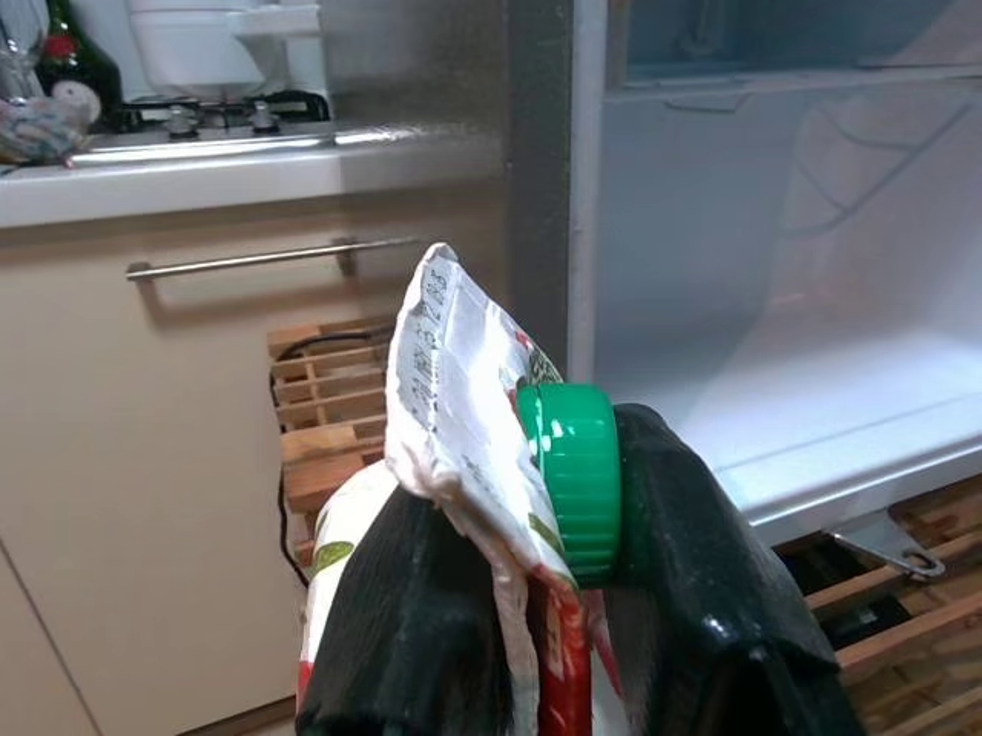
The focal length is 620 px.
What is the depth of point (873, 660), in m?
0.28
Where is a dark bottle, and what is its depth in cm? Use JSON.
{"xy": [77, 72], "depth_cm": 84.2}
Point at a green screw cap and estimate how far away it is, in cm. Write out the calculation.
Location: (568, 417)
Opposite edges: (556, 384), (614, 564)
Size in the image = √((614 - 556)² + (564 - 384)²) = 189 px
Actual size ≈ 2.4 cm
Distance = focal length · actual size / size in the image = 620 · 2.4 / 189 = 7.9 cm
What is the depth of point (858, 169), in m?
0.48
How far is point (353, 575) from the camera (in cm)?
6.4
